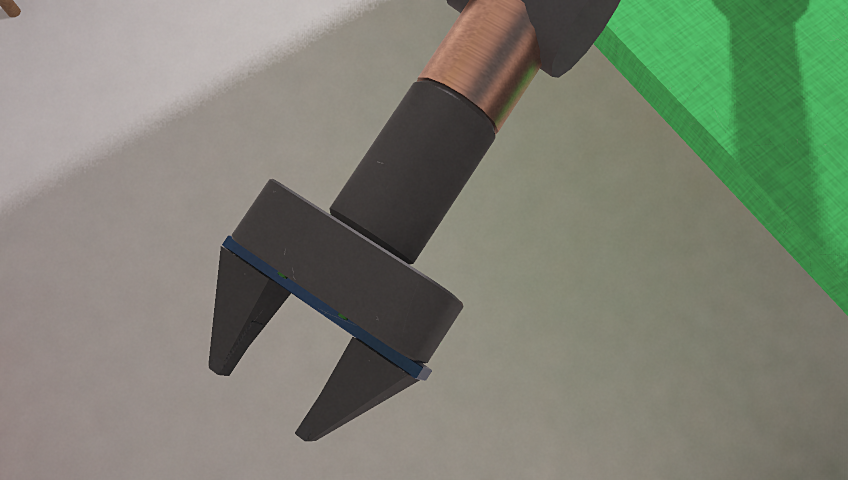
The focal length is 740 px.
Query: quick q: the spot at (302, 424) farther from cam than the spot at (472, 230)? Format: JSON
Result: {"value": false}
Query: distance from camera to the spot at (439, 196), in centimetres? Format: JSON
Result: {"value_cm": 33}
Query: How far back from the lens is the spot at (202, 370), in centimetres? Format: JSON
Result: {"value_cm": 130}
